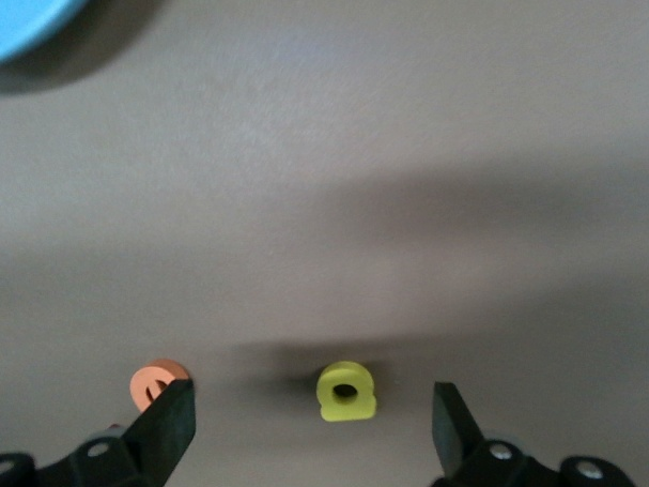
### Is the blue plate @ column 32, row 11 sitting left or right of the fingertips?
left

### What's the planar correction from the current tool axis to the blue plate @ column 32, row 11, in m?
0.105 meters left, 0.146 meters up

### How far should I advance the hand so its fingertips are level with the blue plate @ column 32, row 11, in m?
0.007 meters

